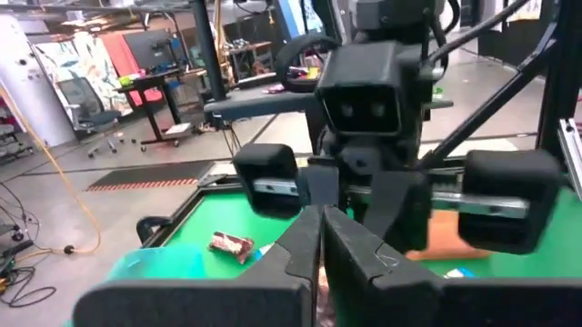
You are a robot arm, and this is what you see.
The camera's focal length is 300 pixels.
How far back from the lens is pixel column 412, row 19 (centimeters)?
19.2 centimeters.

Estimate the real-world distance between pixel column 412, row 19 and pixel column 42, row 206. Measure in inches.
161.1 inches.

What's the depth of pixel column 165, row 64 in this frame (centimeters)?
403.6 centimeters.

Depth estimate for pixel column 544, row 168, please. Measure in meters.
0.135 meters.

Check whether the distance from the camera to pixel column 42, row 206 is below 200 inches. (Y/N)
Y.

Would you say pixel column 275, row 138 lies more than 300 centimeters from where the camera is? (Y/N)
Y.

